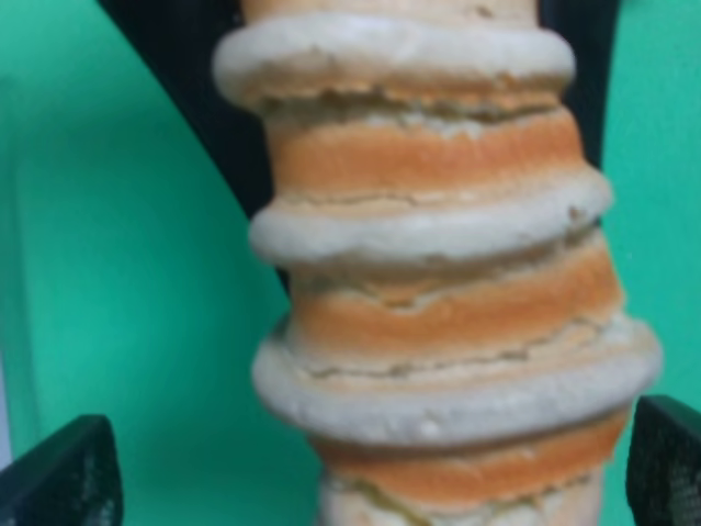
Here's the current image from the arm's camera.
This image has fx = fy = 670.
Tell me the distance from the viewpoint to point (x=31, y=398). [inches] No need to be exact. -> 11 inches
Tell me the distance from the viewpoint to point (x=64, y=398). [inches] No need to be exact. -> 11 inches
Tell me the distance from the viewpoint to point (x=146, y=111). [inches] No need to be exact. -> 12 inches
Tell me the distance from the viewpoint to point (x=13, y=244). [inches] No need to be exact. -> 12 inches
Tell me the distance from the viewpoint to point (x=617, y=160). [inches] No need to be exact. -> 12 inches
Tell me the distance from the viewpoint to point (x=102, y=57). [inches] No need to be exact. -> 12 inches
